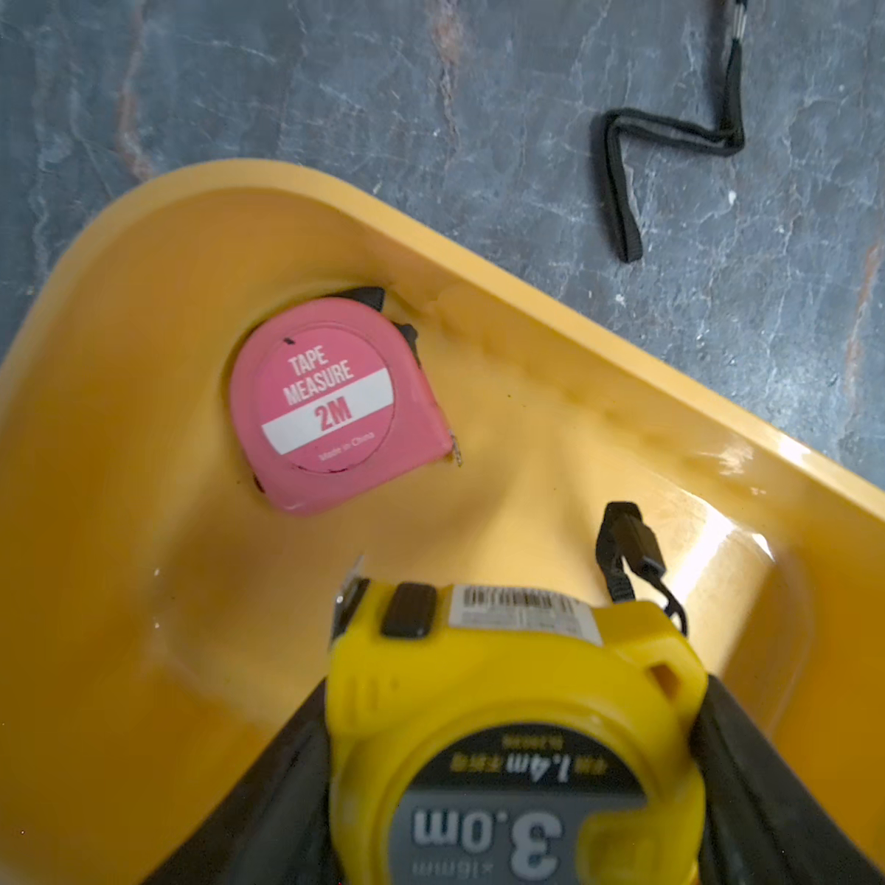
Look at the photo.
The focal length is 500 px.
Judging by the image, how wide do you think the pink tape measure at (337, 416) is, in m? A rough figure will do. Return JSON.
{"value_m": 0.06}

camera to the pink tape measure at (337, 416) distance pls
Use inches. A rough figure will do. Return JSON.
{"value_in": 6}

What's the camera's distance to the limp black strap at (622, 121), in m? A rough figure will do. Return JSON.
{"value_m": 0.17}

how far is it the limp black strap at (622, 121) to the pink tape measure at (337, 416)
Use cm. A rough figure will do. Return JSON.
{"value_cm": 13}

